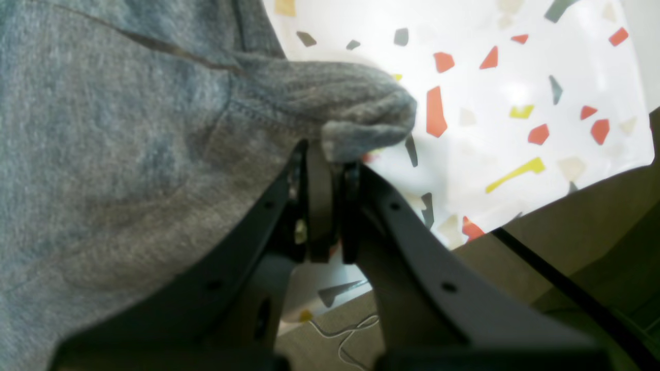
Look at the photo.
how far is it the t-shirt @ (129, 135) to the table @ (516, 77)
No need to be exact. Straight line: 16 cm.
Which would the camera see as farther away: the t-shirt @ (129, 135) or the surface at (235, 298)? It would be the t-shirt @ (129, 135).
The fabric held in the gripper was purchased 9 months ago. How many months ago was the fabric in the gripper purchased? 9 months ago.
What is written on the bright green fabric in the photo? The fabric is grey, with no visible writing.
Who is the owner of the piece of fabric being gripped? The photo does not indicate who owns the fabric.
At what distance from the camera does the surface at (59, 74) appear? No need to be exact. Roughly 10 cm from the viewpoint.
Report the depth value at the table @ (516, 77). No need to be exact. The depth is 12 cm.
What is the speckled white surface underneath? The cloth held by the gripper.
